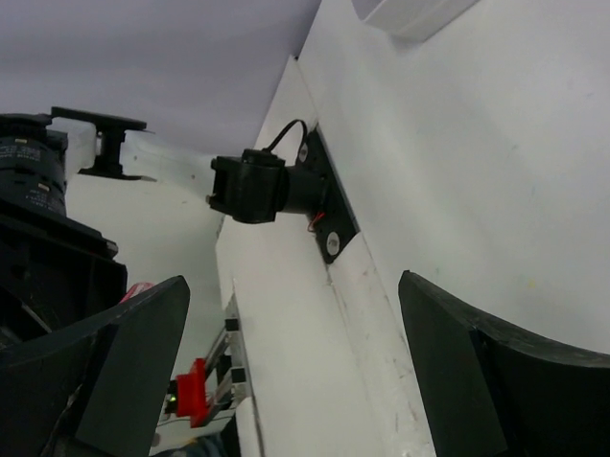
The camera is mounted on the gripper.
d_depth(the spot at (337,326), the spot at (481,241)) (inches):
7.6
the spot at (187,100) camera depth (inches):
27.1
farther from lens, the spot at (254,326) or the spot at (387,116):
spot at (254,326)
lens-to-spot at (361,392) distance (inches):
17.0
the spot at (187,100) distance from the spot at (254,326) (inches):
17.9
